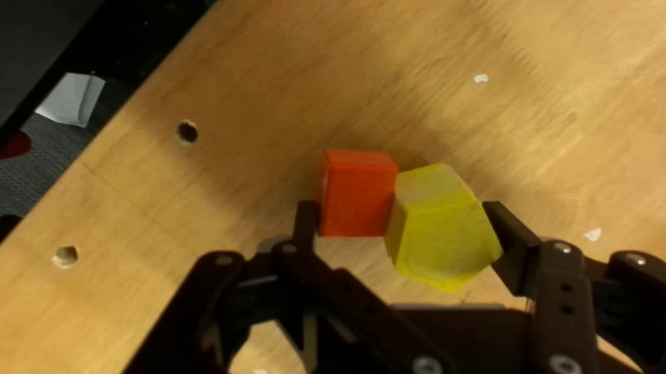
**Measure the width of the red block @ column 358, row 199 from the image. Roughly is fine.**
Around 0.03 meters

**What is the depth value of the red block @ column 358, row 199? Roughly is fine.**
Around 0.15 meters

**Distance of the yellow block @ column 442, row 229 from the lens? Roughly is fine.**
Around 0.14 meters

